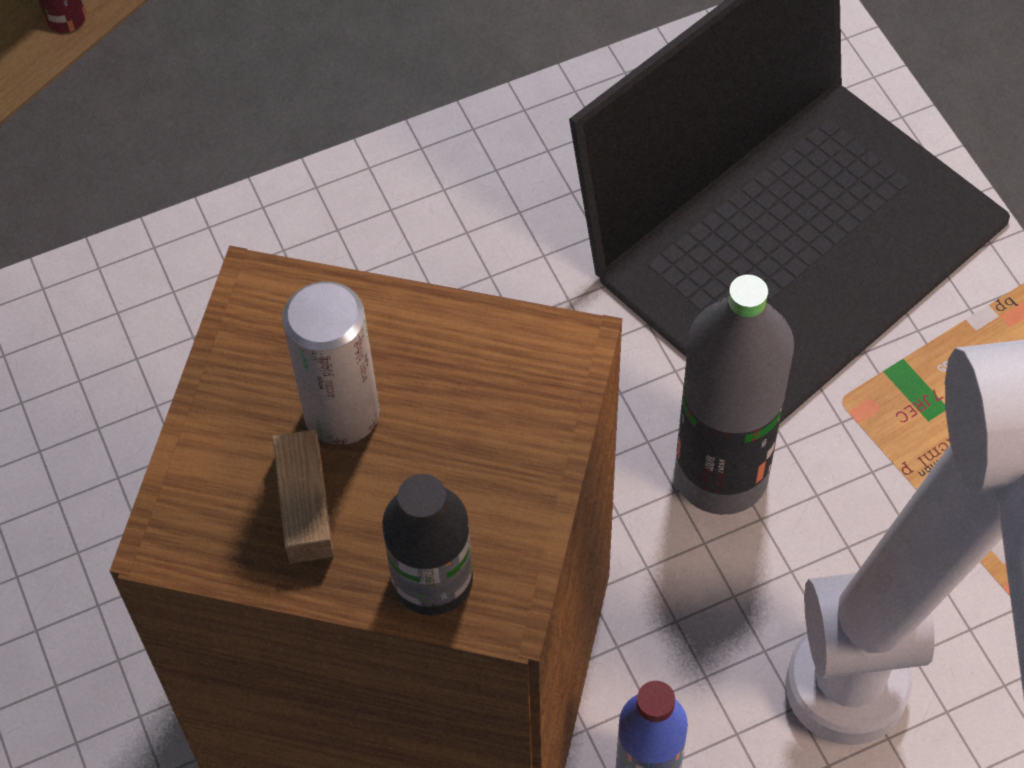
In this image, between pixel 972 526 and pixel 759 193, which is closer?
pixel 972 526

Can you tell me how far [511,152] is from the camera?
6.749ft

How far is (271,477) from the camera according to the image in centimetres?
137.6

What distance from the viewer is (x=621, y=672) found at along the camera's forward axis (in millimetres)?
1764

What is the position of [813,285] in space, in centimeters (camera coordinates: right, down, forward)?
(29.5, -9.7, 195.2)

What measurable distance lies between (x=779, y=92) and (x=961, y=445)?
951 millimetres

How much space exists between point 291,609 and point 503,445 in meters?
0.187

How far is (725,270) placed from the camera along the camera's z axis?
6.437ft

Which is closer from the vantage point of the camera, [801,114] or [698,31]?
[698,31]

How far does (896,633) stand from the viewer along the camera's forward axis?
1520 mm

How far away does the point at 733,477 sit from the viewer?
1.777 m

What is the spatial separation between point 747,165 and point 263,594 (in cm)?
88.4

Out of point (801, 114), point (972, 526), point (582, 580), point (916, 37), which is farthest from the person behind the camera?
point (916, 37)

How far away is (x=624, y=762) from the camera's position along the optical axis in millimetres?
1640

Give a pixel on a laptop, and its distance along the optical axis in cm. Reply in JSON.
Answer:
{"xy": [768, 188], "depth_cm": 201.3}

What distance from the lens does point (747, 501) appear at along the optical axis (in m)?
1.829

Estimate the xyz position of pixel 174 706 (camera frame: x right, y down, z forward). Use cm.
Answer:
(-26.3, 25.2, 155.4)

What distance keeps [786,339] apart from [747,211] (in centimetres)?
37.6
